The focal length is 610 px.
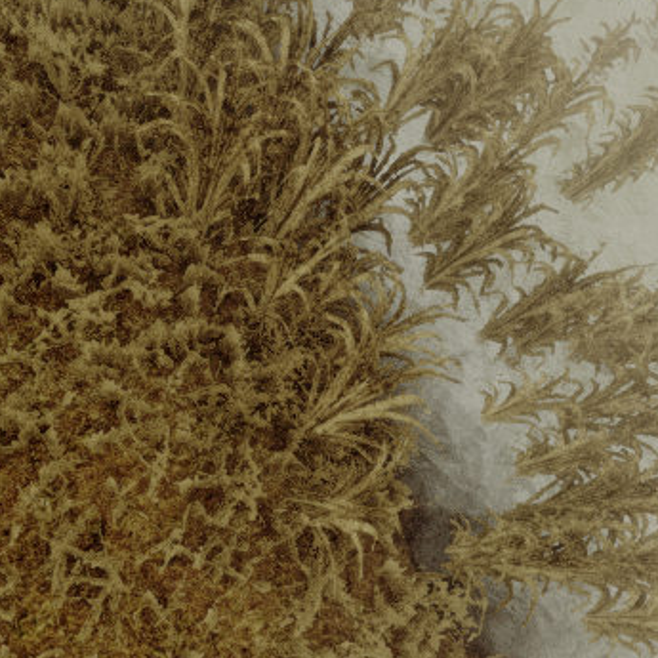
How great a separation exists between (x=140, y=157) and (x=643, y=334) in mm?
4969

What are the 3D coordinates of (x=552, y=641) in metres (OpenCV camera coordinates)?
(2.09, 2.92, 5.32)

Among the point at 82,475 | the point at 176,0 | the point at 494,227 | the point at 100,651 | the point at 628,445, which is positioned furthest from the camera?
the point at 628,445

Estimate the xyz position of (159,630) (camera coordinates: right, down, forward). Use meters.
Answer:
(-1.17, 2.13, 4.29)

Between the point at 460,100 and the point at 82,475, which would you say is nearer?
the point at 82,475

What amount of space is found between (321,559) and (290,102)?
3294 millimetres

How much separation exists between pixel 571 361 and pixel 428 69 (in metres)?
3.50

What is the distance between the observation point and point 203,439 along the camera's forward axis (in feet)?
15.2

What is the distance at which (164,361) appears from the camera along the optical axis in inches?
188

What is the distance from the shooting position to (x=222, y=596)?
449cm

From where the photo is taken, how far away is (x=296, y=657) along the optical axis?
4.46 metres

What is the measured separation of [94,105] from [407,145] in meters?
3.21

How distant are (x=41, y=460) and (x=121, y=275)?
1537 mm

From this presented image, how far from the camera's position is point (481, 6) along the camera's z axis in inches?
335

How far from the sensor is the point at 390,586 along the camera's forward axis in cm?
490

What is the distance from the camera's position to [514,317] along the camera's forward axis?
5735mm

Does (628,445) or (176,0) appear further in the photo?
(628,445)

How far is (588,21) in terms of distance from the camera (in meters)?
9.68

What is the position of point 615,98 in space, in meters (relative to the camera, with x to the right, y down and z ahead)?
(4.45, -3.54, 9.26)

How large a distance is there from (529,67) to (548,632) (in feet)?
18.1

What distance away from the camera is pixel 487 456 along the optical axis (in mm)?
5805

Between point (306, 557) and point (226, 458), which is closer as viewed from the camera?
point (306, 557)

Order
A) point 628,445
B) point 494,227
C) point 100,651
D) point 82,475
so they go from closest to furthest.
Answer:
point 100,651
point 82,475
point 494,227
point 628,445
